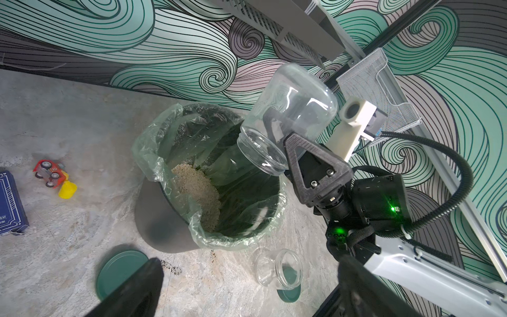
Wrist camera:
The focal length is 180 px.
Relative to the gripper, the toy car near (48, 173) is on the left.
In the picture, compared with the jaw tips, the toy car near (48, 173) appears higher.
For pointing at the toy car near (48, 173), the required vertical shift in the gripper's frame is down.
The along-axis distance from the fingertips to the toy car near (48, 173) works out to 20.3 cm.
